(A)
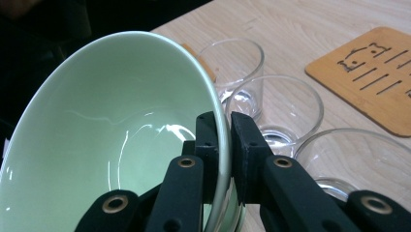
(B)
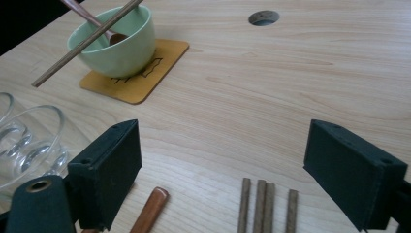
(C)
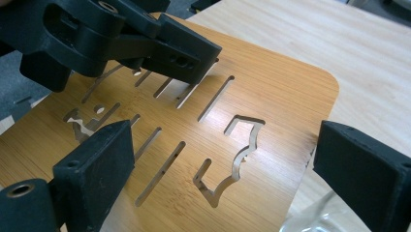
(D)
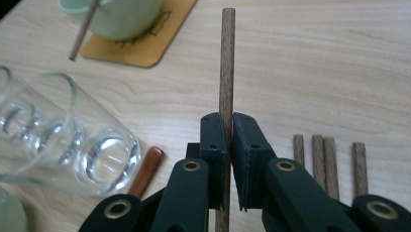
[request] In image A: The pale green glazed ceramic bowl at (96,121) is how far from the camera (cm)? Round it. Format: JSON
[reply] {"answer_cm": 18}
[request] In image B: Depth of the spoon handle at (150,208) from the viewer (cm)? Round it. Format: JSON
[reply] {"answer_cm": 18}
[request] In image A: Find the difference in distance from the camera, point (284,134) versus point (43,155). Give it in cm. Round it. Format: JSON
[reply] {"answer_cm": 8}
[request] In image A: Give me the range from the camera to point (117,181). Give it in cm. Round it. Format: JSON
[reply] {"answer_cm": 18}
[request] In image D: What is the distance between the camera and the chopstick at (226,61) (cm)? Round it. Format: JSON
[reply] {"answer_cm": 10}
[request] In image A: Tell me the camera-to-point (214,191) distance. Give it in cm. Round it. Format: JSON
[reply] {"answer_cm": 8}
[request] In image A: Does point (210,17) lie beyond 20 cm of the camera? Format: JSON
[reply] {"answer": true}
